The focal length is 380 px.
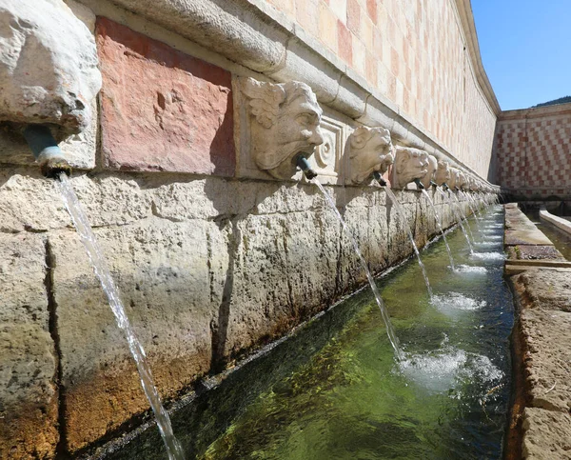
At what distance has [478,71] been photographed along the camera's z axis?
12.4 m

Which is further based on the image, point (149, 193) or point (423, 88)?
point (423, 88)

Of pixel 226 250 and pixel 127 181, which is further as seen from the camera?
pixel 226 250

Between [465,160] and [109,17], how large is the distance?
11277 millimetres

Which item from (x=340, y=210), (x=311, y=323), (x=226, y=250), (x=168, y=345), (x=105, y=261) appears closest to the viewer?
(x=105, y=261)

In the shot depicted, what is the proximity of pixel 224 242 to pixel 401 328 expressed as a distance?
114 centimetres

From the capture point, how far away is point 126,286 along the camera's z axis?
46.6 inches

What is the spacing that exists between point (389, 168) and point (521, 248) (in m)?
1.35

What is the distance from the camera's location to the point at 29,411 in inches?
37.7

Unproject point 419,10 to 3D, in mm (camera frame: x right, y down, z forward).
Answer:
(1713, -2817, 4844)

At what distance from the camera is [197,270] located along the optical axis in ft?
4.75

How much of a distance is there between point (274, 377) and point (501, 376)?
0.90 metres

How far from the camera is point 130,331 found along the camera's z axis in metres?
1.19

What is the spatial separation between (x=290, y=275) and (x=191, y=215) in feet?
2.52

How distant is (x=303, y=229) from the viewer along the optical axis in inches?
85.0

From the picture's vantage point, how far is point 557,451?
81 centimetres

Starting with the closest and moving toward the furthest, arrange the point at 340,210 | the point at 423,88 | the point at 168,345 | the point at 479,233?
1. the point at 168,345
2. the point at 340,210
3. the point at 423,88
4. the point at 479,233

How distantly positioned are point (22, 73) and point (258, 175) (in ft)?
3.49

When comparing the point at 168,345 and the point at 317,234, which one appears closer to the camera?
the point at 168,345

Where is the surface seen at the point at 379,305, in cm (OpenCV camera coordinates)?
(58, 46, 232)

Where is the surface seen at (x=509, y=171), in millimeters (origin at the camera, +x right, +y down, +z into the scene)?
(11199, -2901, 18891)

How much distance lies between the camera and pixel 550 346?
1.33 meters

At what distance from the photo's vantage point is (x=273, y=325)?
1.89m
